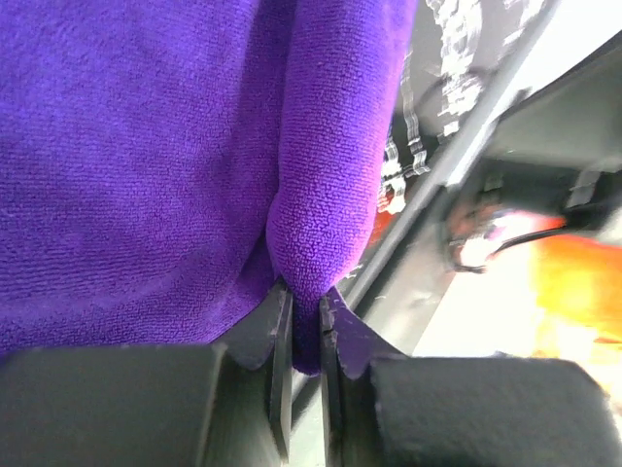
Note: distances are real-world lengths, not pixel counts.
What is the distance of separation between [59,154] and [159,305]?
5.4 centimetres

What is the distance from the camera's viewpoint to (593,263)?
63.6 cm

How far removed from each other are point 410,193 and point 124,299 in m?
0.206

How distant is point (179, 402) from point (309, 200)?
0.085m

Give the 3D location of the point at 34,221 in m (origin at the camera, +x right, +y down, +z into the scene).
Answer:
(-0.070, -0.004, 0.094)

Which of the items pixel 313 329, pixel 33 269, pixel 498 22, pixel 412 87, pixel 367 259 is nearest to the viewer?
pixel 33 269

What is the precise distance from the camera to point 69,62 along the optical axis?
9.6 centimetres

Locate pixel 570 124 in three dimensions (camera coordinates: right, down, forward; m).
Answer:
(0.114, -0.050, 0.165)

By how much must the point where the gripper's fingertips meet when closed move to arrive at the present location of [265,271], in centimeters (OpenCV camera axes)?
(-1.7, -0.5, 0.4)

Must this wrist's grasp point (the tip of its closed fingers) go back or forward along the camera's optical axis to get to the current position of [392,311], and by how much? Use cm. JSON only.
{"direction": "forward", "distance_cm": 14.5}

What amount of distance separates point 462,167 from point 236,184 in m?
0.246

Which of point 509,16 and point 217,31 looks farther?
point 509,16

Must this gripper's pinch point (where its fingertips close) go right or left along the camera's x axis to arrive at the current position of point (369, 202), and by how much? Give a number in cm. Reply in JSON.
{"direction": "right", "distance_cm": 2.1}

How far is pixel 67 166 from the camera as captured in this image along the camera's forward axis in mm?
96

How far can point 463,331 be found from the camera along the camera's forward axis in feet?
1.526

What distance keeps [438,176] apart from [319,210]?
208 mm

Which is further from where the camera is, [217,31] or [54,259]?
[217,31]

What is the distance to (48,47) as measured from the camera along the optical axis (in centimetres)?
9.2

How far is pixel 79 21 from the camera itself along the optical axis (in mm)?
96

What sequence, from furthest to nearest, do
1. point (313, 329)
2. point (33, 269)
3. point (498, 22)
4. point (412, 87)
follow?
point (498, 22), point (412, 87), point (313, 329), point (33, 269)

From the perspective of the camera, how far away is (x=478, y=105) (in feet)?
1.038

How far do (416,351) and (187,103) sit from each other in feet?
1.046

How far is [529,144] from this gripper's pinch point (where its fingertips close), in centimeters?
11.9

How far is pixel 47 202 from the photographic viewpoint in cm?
9.5

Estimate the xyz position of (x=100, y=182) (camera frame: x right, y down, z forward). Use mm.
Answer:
(-58, -15, 103)

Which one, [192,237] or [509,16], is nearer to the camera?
[192,237]

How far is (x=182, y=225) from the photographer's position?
0.409 ft
